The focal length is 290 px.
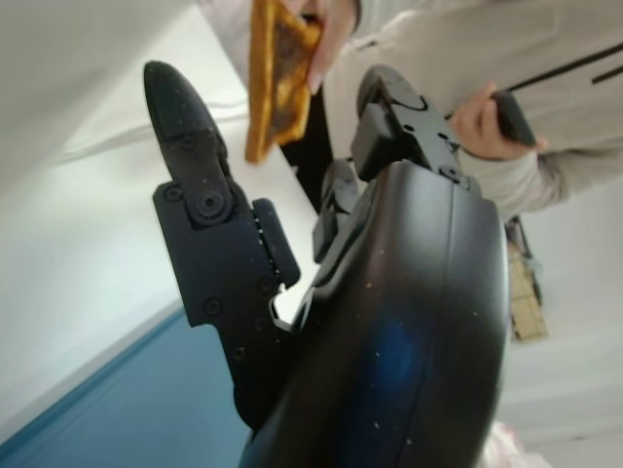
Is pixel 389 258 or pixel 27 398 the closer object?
pixel 389 258

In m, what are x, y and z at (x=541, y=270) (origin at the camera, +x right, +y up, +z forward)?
(2.314, -0.399, 2.785)

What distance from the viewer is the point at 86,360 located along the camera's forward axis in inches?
6.66

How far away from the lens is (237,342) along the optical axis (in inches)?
2.69

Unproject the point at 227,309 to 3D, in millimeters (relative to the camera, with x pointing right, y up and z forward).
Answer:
(-18, -19, 69)

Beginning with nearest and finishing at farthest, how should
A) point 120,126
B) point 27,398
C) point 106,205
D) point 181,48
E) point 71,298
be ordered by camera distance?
point 27,398 → point 71,298 → point 106,205 → point 120,126 → point 181,48

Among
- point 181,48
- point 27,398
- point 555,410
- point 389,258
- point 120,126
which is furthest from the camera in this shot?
point 555,410

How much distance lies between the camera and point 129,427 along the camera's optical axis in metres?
0.173

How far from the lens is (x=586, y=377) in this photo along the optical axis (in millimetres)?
2448

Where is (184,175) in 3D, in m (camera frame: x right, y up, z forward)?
(-0.029, 0.013, 0.074)

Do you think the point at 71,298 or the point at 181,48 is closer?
the point at 71,298

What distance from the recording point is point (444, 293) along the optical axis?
6.1cm

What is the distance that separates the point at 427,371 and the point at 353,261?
0.084ft

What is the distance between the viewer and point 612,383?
91.72 inches

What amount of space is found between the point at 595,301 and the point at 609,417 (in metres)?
0.977

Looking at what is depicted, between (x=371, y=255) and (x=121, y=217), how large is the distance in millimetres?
218

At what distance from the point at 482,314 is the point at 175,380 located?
0.700 ft

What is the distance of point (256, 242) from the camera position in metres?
0.073

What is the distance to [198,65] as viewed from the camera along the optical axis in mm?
412

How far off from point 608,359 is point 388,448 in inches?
146.21

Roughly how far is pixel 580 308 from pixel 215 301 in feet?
12.369

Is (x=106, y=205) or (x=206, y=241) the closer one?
(x=206, y=241)

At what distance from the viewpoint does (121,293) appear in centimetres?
20.1
